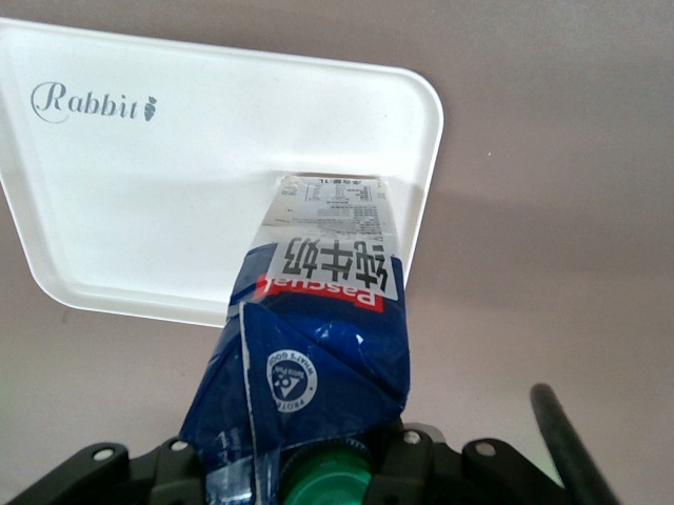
<question>Work out whether the surface at <166, 245> or the milk near <315, 316> is the more distant one. Use a full sentence.</question>
<answer>Of the surface at <166, 245> and the milk near <315, 316>, the one sitting further away is the surface at <166, 245>.</answer>
<question>the surface at <401, 112> further from lens than the surface at <114, 245>
Reply YES or NO.</question>
<answer>NO</answer>
<question>What is the depth value of the tray near <159, 189> (cm)? Use a full sentence.</question>
<answer>The tray near <159, 189> has a depth from the camera of 29.9 cm.</answer>
<question>At what distance from the camera does the surface at <151, 153> appear (cm)? Use a full sentence.</question>
<answer>Along the camera's viewing axis, the surface at <151, 153> is 28.5 cm out.</answer>
<question>What is the distance between the camera and the surface at <442, 278> (cm)? Use a full sentence.</question>
<answer>The distance between the camera and the surface at <442, 278> comes out to 32.9 cm.</answer>
<question>Compare the surface at <376, 117> with the surface at <258, 285>: which one is closer to the camera? Use a full sentence.</question>
<answer>In this photo, of the surface at <376, 117> and the surface at <258, 285>, the one closer to the camera is the surface at <258, 285>.</answer>
<question>Checking: how far is the surface at <401, 112> from the milk near <315, 316> (cm)? Use a full sentence.</question>
<answer>The surface at <401, 112> and the milk near <315, 316> sit about 17.9 cm from each other.</answer>
<question>I want to know how far the tray near <159, 189> is from the surface at <166, 245>. Give it in cm. Use a full sentence.</question>
<answer>The segment joining the tray near <159, 189> and the surface at <166, 245> has a length of 4.8 cm.</answer>
